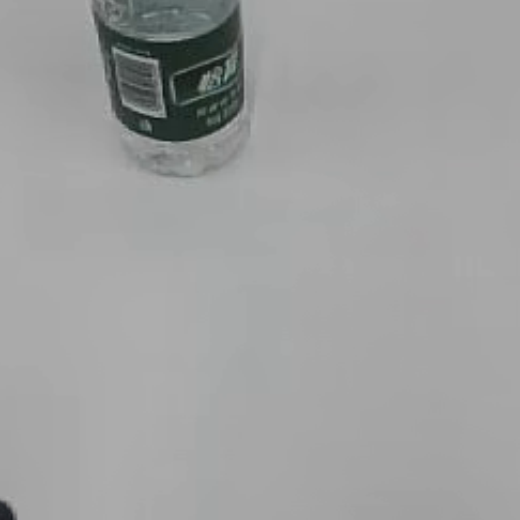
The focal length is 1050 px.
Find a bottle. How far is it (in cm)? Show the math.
Pixel: (167, 16)
Edges: (92, 16), (239, 3)
Apparent size = √((239 − 92)² + (16 − 3)²) = 148 px
Real size ≈ 5.8 cm
Distance from the camera = focal length × real size / apparent size = 1050 × 5.8 / 148 = 41.1 cm
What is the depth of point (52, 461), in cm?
38.1
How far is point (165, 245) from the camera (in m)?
0.447
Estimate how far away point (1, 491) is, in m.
0.373
